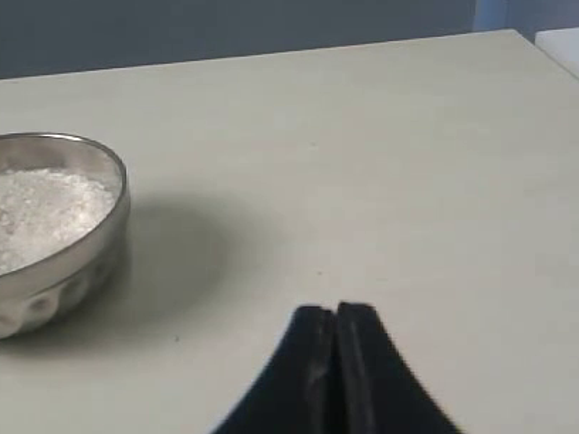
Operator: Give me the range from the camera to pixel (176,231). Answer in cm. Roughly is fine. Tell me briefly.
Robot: Pixel (176,231) sits 46 cm from the camera.
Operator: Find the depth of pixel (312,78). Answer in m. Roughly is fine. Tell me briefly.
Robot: Measured from the camera, pixel (312,78) is 0.64 m away.
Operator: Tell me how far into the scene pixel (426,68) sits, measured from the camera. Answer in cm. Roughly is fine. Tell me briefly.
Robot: The z-distance from the camera to pixel (426,68) is 64 cm.
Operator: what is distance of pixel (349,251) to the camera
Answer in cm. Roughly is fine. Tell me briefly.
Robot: The distance from the camera to pixel (349,251) is 43 cm.
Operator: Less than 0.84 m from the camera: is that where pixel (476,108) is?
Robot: yep
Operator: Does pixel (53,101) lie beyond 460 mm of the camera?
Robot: yep
